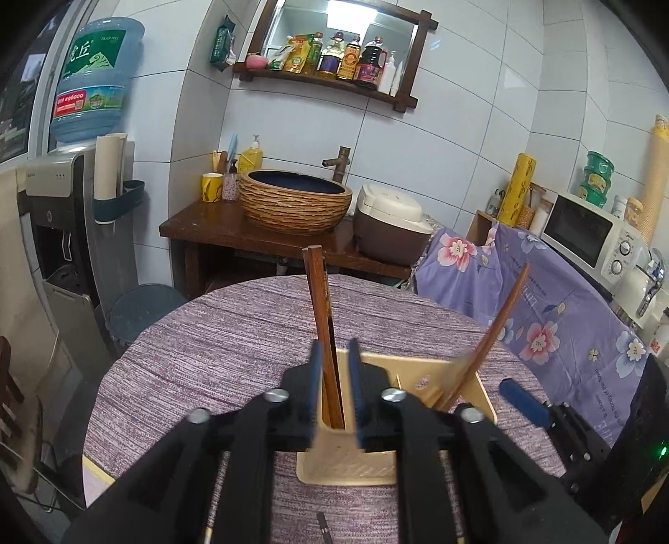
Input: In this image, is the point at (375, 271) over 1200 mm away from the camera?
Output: Nope
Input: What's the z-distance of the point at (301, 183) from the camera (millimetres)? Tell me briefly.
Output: Roughly 962 mm from the viewpoint.
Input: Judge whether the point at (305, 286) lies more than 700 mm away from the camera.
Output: Nope
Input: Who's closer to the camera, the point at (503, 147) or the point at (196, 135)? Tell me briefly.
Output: The point at (196, 135), I think.
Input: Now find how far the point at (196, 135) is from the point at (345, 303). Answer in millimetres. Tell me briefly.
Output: I get 771 mm.
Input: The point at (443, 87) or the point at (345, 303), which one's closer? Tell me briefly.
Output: The point at (345, 303) is the nearer one.
